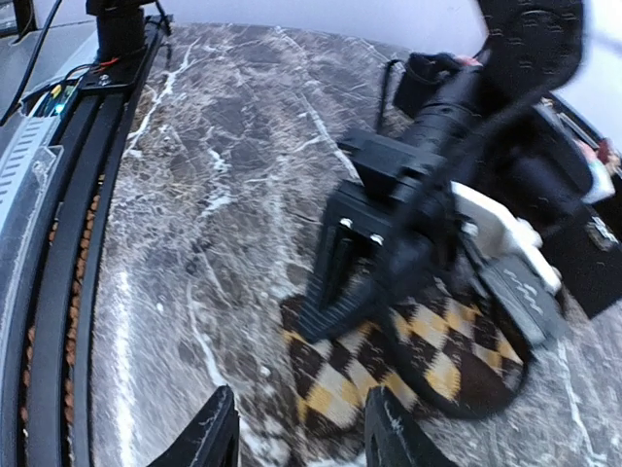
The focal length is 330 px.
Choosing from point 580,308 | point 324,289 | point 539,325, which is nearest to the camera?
point 539,325

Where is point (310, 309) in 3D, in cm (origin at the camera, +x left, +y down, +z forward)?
(-0.4, 4.0, 17.3)

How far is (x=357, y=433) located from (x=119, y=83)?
0.383m

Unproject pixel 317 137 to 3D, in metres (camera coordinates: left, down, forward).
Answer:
(-0.015, -0.093, 0.312)

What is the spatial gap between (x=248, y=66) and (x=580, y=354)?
1.599 ft

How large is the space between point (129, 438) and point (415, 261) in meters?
0.167

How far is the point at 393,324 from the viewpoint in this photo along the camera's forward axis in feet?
0.621

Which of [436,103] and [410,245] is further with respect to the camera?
[436,103]

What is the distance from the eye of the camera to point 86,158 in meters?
0.237

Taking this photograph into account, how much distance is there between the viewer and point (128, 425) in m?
0.135

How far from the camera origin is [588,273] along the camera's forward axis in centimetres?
23.5

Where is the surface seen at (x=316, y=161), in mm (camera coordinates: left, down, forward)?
(-13, -65, 290)

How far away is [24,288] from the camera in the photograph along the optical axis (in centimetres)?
16.0

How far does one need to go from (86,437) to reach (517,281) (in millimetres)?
221

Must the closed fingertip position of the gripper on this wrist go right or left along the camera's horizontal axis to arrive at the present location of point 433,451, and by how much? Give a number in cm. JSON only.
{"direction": "right", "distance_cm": 2.8}

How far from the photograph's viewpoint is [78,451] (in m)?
0.118

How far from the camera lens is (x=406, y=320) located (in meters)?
0.205

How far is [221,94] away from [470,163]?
0.270m

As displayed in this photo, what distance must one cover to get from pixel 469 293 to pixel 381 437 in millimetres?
185

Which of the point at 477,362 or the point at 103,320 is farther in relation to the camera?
the point at 477,362

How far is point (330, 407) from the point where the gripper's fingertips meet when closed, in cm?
7.3

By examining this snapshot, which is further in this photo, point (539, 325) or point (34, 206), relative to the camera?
point (34, 206)

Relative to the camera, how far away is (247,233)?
0.742ft

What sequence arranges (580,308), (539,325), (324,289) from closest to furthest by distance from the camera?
(539,325) < (324,289) < (580,308)

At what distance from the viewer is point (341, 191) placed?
0.594ft

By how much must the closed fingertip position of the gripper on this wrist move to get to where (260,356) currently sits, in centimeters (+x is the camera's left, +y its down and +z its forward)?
(2.3, 1.6, 8.2)

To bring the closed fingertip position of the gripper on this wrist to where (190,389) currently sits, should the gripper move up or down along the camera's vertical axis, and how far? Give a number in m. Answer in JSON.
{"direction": "down", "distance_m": 0.030}
